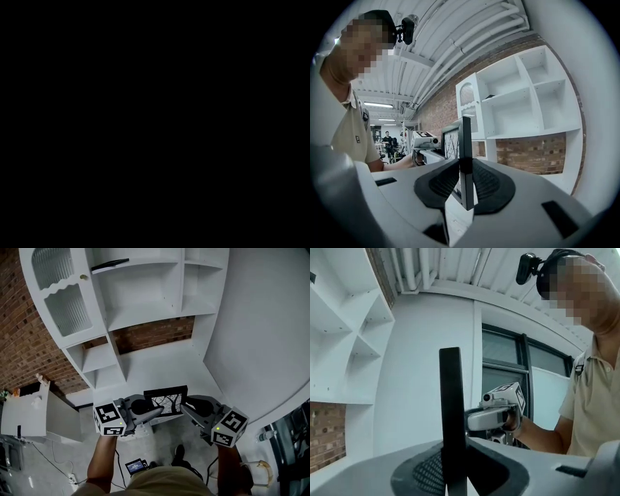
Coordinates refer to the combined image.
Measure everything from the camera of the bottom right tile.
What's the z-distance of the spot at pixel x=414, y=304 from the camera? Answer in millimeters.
Its depth is about 1139 millimeters.
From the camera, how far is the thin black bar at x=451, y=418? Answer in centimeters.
The thin black bar at x=451, y=418 sits about 8.3 centimeters away.
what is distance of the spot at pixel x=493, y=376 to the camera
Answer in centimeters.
Maybe 143.8 centimeters.
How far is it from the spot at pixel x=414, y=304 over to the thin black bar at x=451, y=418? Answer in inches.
Looks like 59.3 inches.
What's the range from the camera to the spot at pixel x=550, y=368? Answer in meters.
Its depth is about 1.800 meters.
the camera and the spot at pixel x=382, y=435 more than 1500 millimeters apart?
No.
